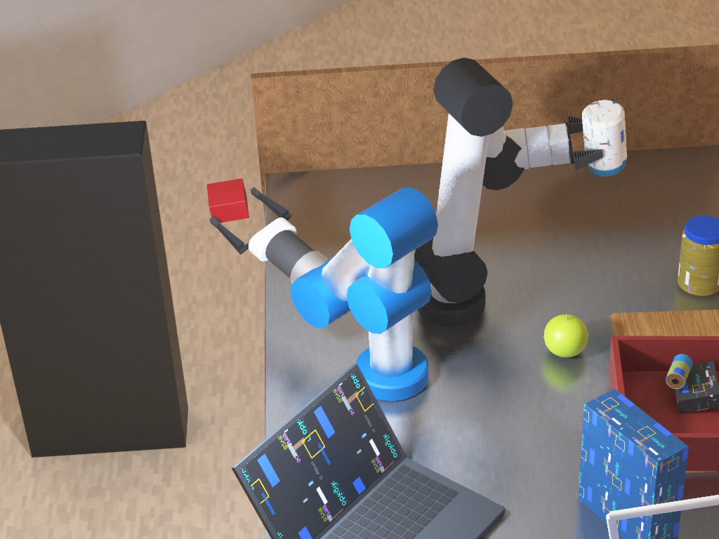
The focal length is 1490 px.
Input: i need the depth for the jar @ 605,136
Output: Somewhere near 8.9 feet.
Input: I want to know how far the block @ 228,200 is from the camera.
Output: Estimated at 9.1 feet.
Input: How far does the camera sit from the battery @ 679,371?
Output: The battery @ 679,371 sits about 8.3 feet away.
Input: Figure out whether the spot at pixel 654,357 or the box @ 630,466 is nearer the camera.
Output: It's the box @ 630,466.
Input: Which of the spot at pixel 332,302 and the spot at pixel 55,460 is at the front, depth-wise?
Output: The spot at pixel 332,302 is the nearer one.
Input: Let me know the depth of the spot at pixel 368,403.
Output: Its depth is about 8.0 feet.
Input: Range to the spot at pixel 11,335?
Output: Close to 10.9 feet.
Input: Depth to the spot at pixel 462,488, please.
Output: 7.9 feet, roughly.
